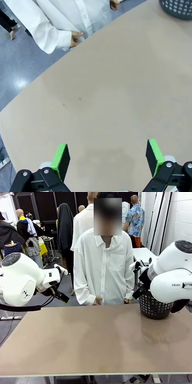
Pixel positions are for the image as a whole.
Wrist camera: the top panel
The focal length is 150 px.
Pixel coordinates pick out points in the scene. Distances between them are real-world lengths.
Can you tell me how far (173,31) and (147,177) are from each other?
0.511 metres

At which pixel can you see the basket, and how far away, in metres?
[182, 7], 0.390 metres

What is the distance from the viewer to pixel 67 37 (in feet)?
1.737

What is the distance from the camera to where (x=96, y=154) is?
40.4 cm

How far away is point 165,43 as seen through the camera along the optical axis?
451 mm

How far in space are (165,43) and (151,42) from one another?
52mm

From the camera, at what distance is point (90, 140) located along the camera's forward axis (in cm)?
42.1

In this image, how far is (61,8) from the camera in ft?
1.556

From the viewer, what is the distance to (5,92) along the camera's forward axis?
168.1 centimetres

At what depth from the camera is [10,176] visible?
1343 mm

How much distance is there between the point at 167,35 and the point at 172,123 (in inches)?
12.47

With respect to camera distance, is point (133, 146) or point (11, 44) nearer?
point (133, 146)

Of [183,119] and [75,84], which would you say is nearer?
[183,119]

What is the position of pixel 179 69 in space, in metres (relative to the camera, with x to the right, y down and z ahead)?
(0.273, -0.087, 0.415)

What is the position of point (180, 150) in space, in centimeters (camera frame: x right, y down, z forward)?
(24.6, 15.7, 34.9)

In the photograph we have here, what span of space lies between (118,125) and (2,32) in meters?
2.831

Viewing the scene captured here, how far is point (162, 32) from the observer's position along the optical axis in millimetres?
465

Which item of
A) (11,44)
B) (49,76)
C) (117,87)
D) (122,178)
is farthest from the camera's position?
(11,44)
